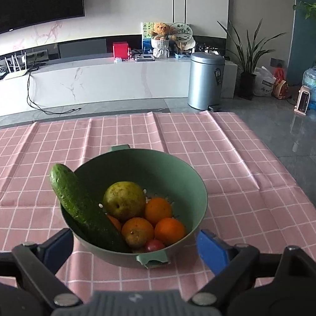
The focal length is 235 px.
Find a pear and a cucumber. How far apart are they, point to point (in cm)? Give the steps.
Pear: at (124, 200), depth: about 31.9 cm
Cucumber: at (85, 211), depth: about 26.9 cm
Offset in the image plane: about 4.4 cm
Depth offset = 31.9 - 26.9 = 5.0 cm
Straight-line distance = sqrt(offset in the image plane^2 + depth offset^2) = sqrt(4.4^2 + 5.0^2) = 6.7 cm
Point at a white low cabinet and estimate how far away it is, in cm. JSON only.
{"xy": [92, 81], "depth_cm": 162.0}
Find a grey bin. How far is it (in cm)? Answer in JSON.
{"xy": [205, 79], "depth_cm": 143.7}
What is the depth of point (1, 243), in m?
0.327
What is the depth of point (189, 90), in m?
1.590
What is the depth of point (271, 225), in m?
0.336
